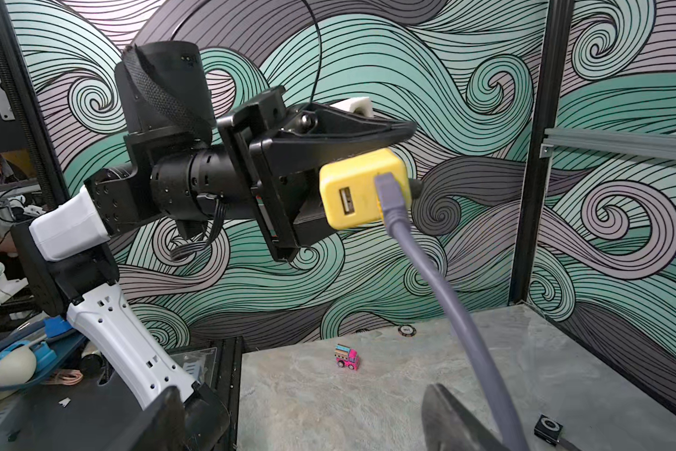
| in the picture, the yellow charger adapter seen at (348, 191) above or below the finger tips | Above. |
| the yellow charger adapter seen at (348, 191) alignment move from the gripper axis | Right: 23 millimeters, up: 36 millimeters. |
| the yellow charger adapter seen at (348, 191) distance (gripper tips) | 86 millimeters. |
